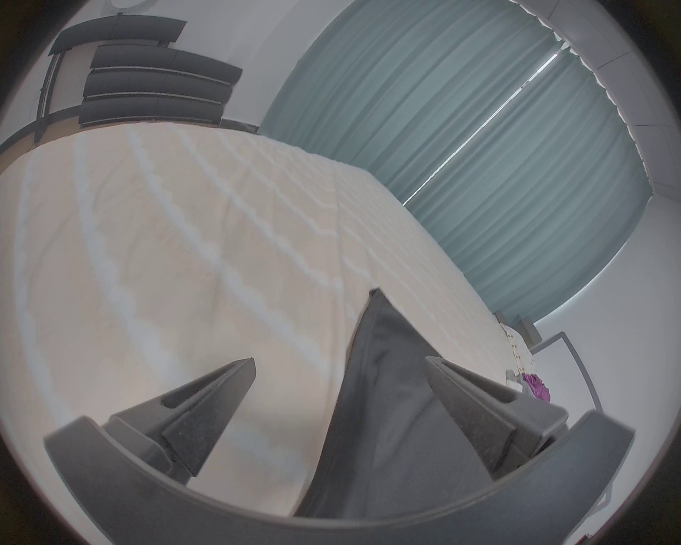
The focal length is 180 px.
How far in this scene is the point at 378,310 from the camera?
214 mm

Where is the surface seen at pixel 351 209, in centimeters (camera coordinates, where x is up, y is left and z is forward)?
(14.1, -2.6, 40.1)

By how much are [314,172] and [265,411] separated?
0.460m

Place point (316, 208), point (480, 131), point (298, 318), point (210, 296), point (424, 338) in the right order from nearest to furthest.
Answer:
point (210, 296) < point (298, 318) < point (424, 338) < point (316, 208) < point (480, 131)

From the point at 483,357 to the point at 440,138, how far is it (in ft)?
4.576

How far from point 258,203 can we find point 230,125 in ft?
6.449

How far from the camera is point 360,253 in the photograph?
290 mm

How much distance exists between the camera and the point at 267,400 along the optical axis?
0.324 ft

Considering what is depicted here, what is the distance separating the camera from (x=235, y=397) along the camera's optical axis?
0.233 ft

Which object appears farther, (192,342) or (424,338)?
(424,338)

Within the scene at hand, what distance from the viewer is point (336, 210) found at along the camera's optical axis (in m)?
0.335

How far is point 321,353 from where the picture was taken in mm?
144

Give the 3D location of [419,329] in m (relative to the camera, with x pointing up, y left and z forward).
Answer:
(-0.090, -0.125, 0.268)

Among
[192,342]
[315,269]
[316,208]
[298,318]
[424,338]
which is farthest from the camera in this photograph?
[316,208]

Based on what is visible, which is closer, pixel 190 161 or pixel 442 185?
pixel 190 161

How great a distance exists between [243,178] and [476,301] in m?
1.112

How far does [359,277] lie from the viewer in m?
0.246

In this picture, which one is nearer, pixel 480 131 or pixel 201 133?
pixel 201 133

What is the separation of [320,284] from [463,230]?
4.731ft

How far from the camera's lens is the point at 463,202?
1145 millimetres

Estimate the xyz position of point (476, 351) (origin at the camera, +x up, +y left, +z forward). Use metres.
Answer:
(-0.212, -0.369, 0.399)

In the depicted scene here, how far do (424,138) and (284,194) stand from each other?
1.377 meters

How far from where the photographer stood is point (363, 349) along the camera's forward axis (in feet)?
0.543
